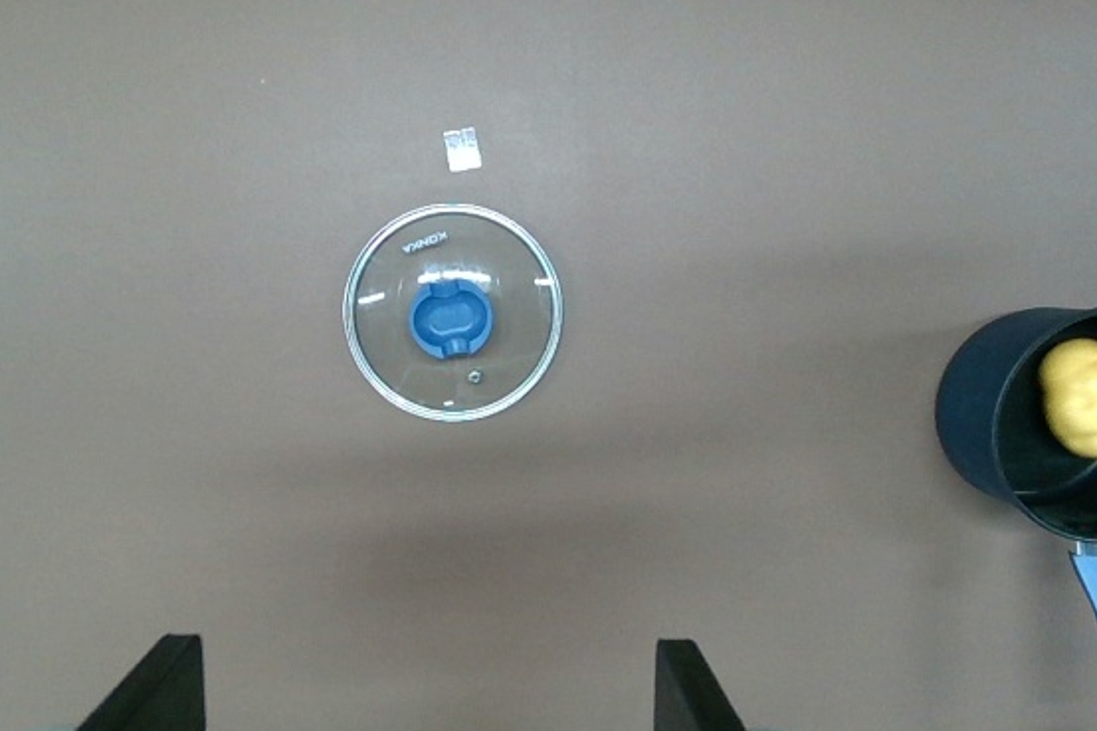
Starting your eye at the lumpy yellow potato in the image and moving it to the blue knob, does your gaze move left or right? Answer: left
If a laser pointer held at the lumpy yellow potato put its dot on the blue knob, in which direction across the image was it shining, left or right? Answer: left
